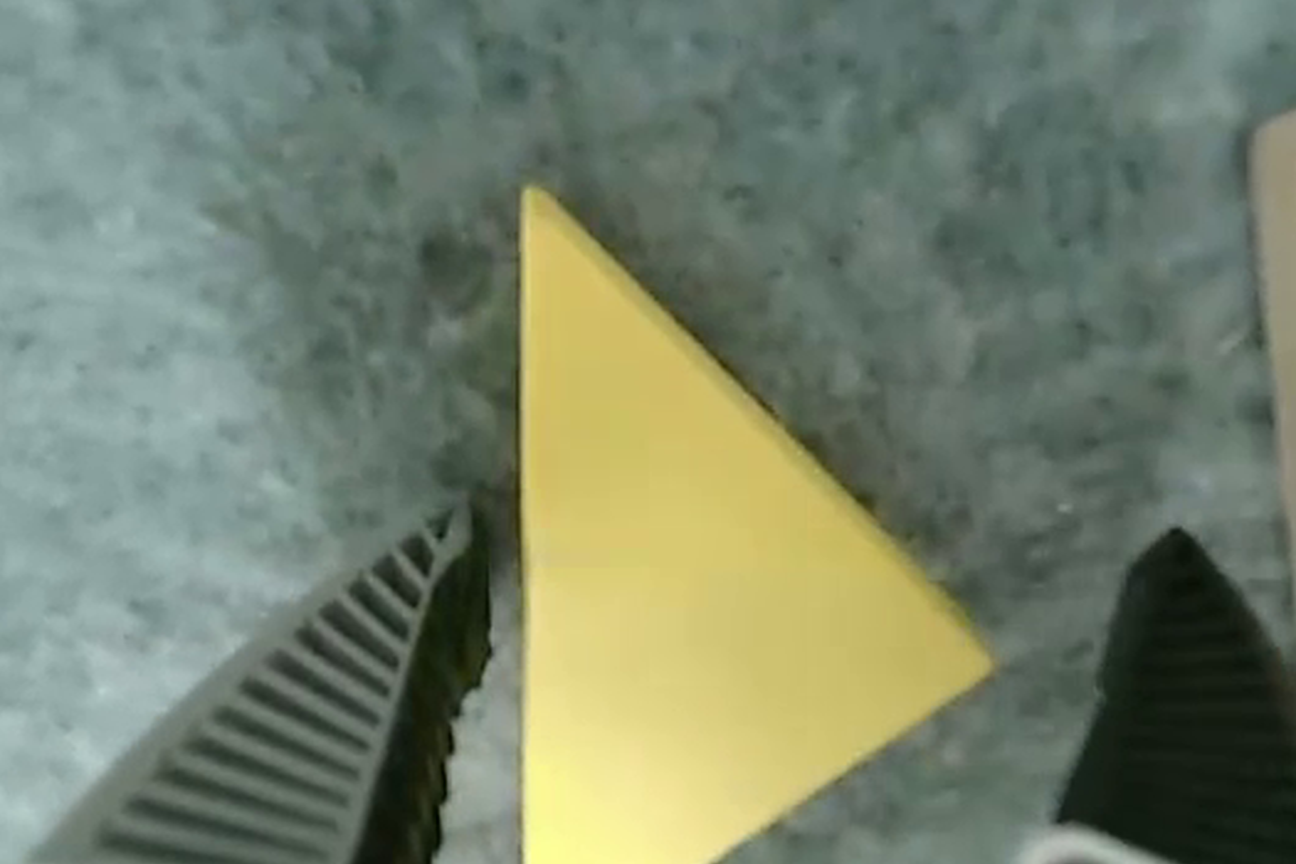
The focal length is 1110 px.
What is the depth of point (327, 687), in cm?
9.4
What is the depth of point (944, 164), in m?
0.109
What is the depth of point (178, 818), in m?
0.081
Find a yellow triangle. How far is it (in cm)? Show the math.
Pixel: (734, 635)
Opposite edges: (527, 576), (920, 574)
Size in the image = √((920 − 527)² + (576 − 574)²) = 393 px
True size ≈ 4.2 cm
Depth = focal length × true size ÷ size in the image = 1110 × 4.2 ÷ 393 = 11.9 cm
